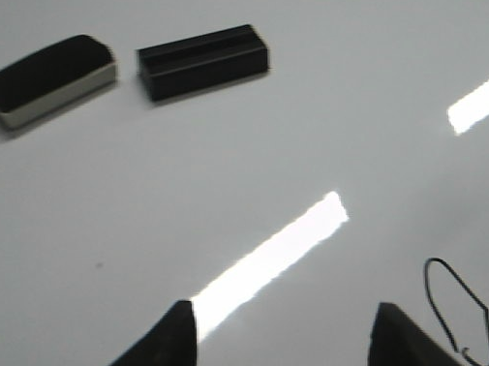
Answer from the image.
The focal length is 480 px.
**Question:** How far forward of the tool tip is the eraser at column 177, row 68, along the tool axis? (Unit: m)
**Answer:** 0.372m.

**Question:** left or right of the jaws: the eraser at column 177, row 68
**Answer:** Left.

